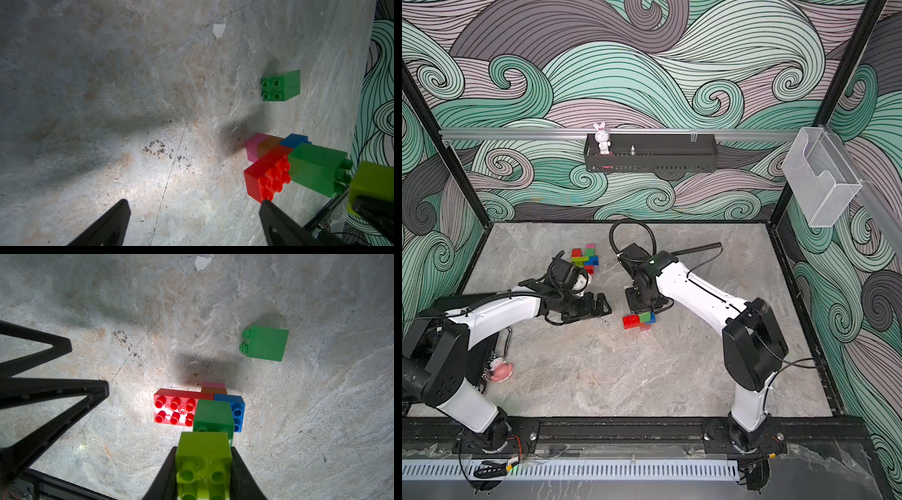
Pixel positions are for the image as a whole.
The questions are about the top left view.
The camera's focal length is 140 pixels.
### Length of the straight line joining the loose green brick @ (280, 85) and pixel (258, 30)? Reply in plain English.
approx 7.5 centimeters

### Would you say the loose green brick @ (280, 85) lies more than 7 centimeters from where the camera is? True or false?
true

### Distance of pixel (77, 47) from the lens? Reply in plain English.
It's about 10.1 centimeters away.

### Does the camera see pixel (264, 25) from a shorter distance than pixel (103, 119)? True or false?
false

